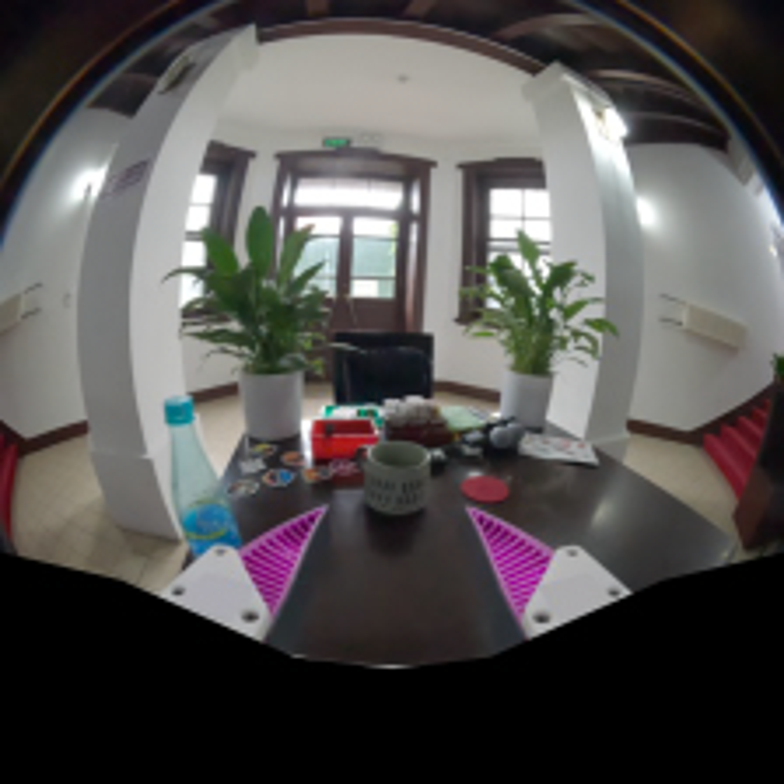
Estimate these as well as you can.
Sweeping the leafy green plant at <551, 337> away from the mug means moving it which way in the image, right or left?
a. right
b. left
a. right
To centre the white pot at <274, 404> in the shot, which way should the camera pan, left or right?
a. right
b. left
b. left
To make 'the mug is ___ the camera than the leafy green plant' true, which would you put in the blank, closer to or farther from?
a. farther from
b. closer to
b. closer to
Reading the image from its top edge downward, does the leafy green plant come after the mug?
a. no
b. yes
a. no
If the image were rotated 180 degrees in its own plane, which side of the mug would the leafy green plant be on, right or left?
a. left
b. right
a. left
If this photo were cut into a left photo and a right photo, which one, left or right, would the white pot at <274, 404> mostly be missing from?
a. right
b. left
a. right
